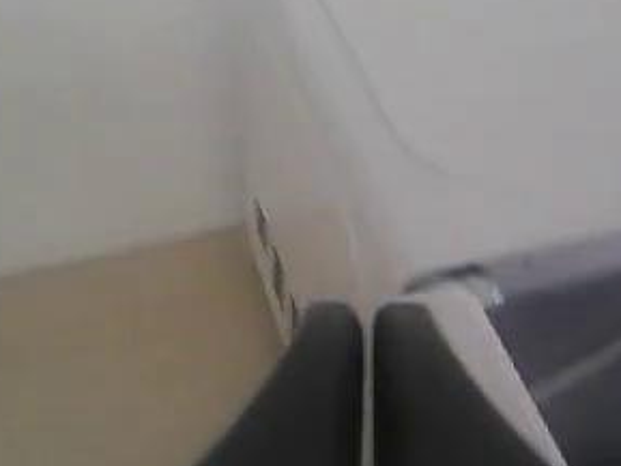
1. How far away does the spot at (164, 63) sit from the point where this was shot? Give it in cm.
Looks like 60.6 centimeters.
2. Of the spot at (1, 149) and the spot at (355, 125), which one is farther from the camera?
That's the spot at (1, 149).
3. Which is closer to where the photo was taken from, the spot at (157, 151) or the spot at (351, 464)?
Going with the spot at (351, 464).
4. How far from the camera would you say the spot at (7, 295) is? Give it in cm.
About 71.1 centimeters from the camera.
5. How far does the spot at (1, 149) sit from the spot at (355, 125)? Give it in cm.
I get 28.5 centimeters.
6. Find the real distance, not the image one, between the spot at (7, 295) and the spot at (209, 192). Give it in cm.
Just about 14.7 centimeters.
